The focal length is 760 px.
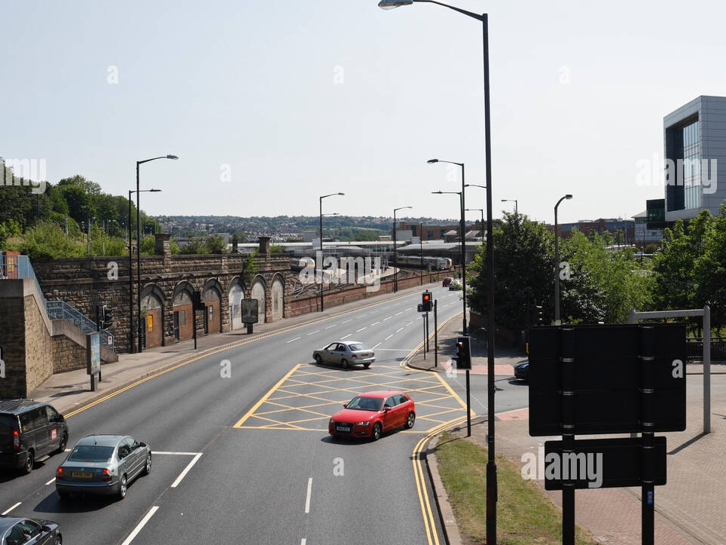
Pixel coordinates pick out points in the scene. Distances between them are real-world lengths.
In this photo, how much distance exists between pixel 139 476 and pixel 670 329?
15.6 metres

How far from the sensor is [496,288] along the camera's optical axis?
53884 millimetres

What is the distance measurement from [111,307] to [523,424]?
26648mm

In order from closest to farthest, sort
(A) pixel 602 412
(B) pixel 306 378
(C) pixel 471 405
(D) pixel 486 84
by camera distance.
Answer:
(A) pixel 602 412
(D) pixel 486 84
(C) pixel 471 405
(B) pixel 306 378

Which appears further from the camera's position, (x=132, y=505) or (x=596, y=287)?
(x=596, y=287)

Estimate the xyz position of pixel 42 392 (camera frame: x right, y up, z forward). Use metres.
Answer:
(-14.27, -5.33, 33.15)

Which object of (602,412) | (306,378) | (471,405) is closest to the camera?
(602,412)

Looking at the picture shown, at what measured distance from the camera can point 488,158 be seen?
17482 mm

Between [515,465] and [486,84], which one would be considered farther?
[515,465]

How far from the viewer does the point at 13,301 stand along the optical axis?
32029mm

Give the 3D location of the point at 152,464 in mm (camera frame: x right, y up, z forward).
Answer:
(-6486, -5917, 22940)

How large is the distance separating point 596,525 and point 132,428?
16686 mm

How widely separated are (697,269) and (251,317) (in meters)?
32.7

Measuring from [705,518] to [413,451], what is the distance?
9.21m

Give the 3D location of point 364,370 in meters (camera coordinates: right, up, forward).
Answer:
(0.10, -5.60, 43.16)

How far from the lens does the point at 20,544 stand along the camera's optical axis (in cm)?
1338

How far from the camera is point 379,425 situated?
89.0 feet

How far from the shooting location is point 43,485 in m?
20.5

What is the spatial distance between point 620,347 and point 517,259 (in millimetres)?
44677

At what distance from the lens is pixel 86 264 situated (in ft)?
143

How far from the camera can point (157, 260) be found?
4916cm

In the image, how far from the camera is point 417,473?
73.1ft

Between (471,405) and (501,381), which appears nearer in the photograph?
(471,405)
